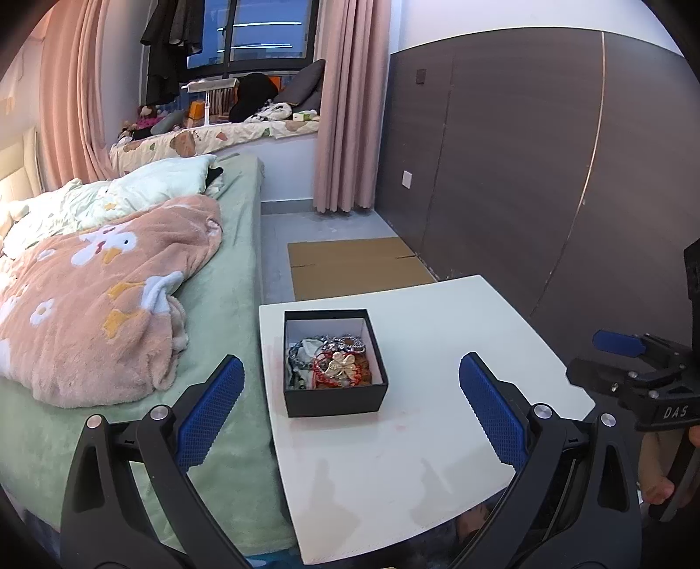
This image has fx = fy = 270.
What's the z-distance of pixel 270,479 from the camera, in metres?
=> ~0.209m
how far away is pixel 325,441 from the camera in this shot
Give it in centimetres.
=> ~25.0cm
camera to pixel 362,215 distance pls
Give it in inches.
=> ~75.3in
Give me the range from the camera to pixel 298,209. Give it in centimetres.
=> ~186.7cm
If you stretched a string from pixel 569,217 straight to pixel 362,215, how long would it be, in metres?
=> ~1.474m
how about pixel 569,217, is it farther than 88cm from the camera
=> no
